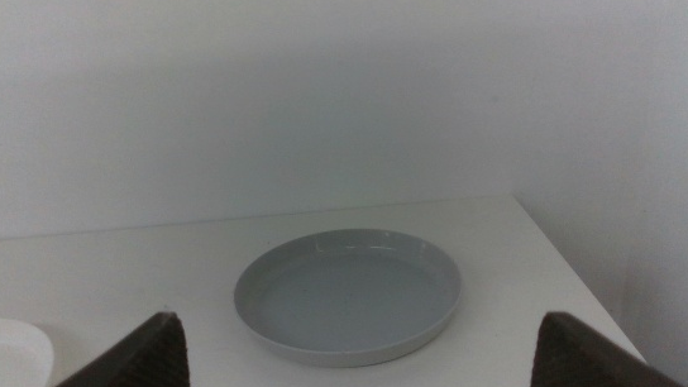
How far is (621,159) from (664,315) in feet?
0.576

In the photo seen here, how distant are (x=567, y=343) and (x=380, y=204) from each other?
561mm

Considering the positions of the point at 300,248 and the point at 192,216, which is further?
the point at 192,216

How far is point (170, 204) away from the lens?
2.135 feet

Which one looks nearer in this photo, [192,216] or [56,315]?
[56,315]

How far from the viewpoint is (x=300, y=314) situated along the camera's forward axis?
0.464 metres

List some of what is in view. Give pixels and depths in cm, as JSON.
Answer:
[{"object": "grey bowl", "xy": [349, 291], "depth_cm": 49.2}]

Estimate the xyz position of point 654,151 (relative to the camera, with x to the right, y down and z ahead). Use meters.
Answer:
(0.333, -0.045, 0.626)

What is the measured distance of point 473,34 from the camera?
597 millimetres

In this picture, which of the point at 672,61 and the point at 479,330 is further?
the point at 672,61

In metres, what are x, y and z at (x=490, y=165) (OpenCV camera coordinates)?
(0.165, -0.032, 0.655)

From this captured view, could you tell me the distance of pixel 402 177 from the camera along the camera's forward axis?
0.653 m

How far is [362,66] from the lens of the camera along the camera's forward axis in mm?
601

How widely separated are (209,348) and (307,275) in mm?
117

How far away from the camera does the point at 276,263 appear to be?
518 mm

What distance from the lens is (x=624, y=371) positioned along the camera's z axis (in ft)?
0.298

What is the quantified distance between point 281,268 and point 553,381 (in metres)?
0.423

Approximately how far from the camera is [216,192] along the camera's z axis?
64.8 cm
